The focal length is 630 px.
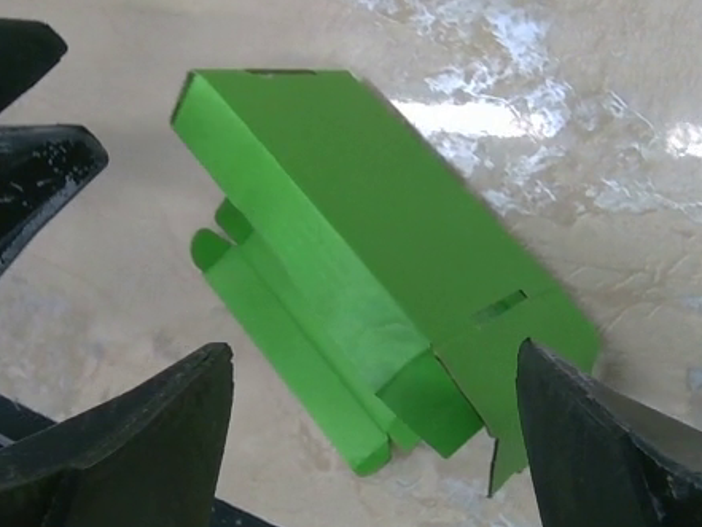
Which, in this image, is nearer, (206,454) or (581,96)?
(206,454)

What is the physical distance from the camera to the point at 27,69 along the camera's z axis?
22.2 centimetres

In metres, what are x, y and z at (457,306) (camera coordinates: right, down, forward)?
(0.033, 0.013, 0.191)

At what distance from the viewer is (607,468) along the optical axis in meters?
0.09

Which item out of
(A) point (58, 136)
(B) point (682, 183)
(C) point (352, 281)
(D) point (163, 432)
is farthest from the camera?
(B) point (682, 183)

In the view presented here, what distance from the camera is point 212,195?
32.5 cm

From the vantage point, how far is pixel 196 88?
21.5cm

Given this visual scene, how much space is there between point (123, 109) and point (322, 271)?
0.22 metres

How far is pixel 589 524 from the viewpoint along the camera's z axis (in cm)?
9.3

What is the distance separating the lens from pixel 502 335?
0.19 m

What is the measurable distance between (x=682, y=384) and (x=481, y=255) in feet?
0.28

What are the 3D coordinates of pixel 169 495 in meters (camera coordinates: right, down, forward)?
(-0.030, 0.039, 0.104)

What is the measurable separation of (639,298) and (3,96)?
237mm

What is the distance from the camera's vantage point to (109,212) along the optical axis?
365 millimetres

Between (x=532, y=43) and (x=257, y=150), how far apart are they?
0.382 ft

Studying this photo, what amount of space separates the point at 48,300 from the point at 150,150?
0.13 metres

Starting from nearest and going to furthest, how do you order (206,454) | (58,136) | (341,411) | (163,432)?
(163,432)
(206,454)
(58,136)
(341,411)

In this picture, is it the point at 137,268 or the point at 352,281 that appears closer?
the point at 352,281

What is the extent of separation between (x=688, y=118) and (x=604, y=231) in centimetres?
4.8

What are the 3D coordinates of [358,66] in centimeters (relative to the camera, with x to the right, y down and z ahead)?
(0.4, -8.7, 27.8)

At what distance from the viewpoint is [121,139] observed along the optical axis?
0.36 metres

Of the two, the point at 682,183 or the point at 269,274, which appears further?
the point at 269,274

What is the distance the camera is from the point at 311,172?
204 millimetres
